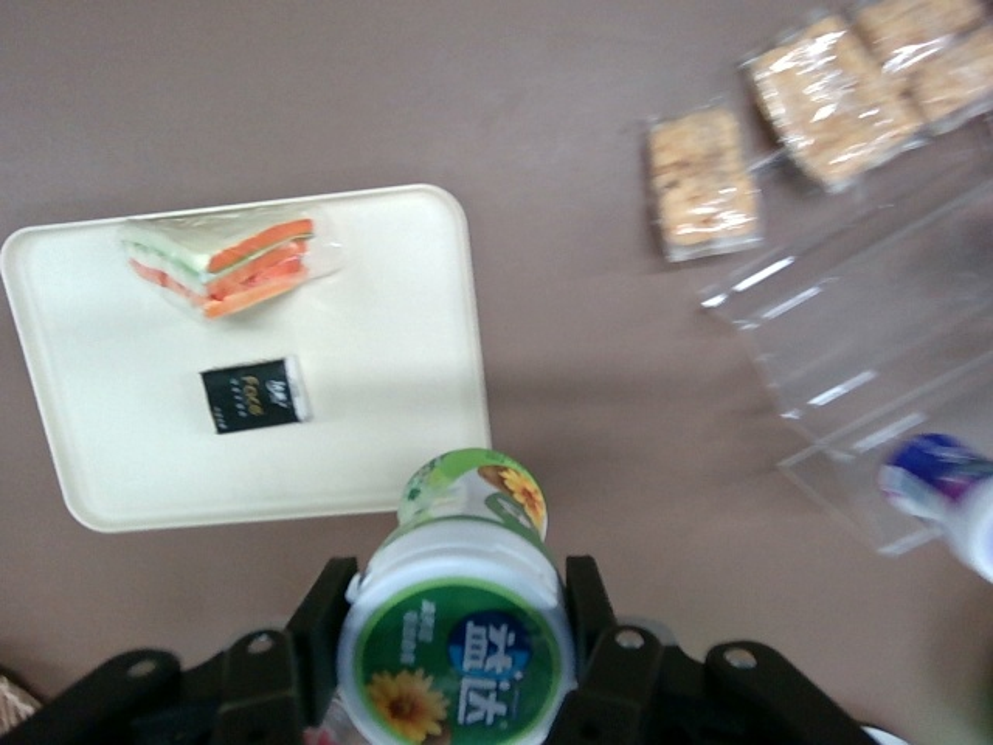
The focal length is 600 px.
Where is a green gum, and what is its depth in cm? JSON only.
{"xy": [458, 630], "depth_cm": 13.1}
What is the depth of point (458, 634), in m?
0.131
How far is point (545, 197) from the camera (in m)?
0.470
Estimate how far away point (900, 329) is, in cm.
48.2
